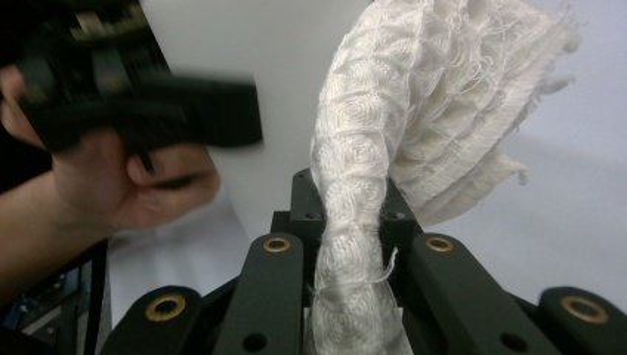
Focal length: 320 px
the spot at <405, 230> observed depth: 7.8 cm
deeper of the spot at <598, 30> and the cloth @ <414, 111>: The spot at <598, 30>
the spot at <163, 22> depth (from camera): 10.6 cm
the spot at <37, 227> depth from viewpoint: 21.3 cm
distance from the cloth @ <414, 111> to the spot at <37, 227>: 25.0 cm
